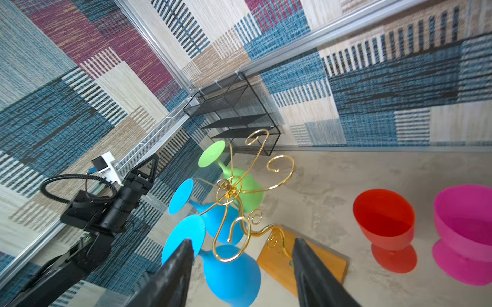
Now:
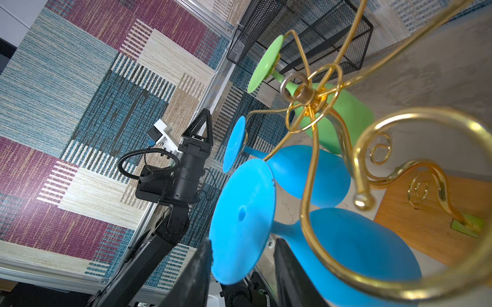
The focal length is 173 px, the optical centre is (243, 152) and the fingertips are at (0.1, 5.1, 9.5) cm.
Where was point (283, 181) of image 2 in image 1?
[208, 225]
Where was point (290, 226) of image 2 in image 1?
[207, 251]
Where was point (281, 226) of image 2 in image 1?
[203, 251]
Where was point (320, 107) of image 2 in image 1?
[233, 194]
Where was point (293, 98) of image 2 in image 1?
[221, 187]
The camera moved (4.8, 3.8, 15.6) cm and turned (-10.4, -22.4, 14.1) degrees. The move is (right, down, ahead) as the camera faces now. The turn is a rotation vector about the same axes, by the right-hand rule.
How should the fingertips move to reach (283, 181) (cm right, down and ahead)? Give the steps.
In image 1: (208, 225)
Lens distortion: small
Without the rotation = (208, 225) rotated by (10.4, 22.4, -14.1) degrees = (291, 189)
Parallax in x = 291 - 283 = 8 px, too small to triangulate
Estimated depth ≈ 24.5 cm
Right of the camera ≈ 5.7 cm
Down from the camera ≈ 3.8 cm
From the fingertips = (right, down, depth) - fingertips = (5.7, 3.8, 24.5) - (0.1, 5.1, 9.5) = (5.6, -1.3, 15.0) cm
Between the fingers? no
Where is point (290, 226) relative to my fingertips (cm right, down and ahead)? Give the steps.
In image 1: (207, 251)
Lens distortion: small, but non-square pixels can throw off triangulation
Estimated depth ≈ 13.8 cm
Right of the camera ≈ 3.7 cm
Down from the camera ≈ 5.5 cm
From the fingertips = (right, down, depth) - fingertips = (3.7, 5.5, 13.8) - (0.1, 5.1, 9.5) = (3.6, 0.4, 4.3) cm
Between the fingers? no
